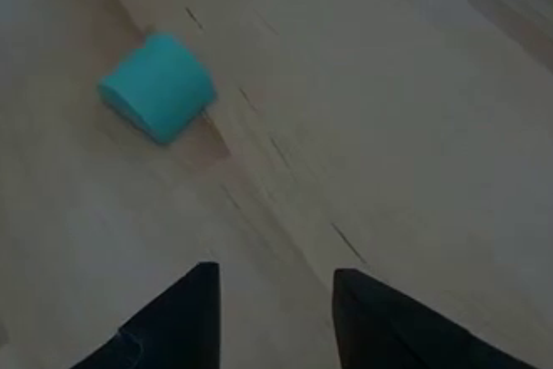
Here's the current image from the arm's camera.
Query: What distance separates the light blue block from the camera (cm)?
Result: 19.1 cm.
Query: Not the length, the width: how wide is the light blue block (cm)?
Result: 3.2 cm.
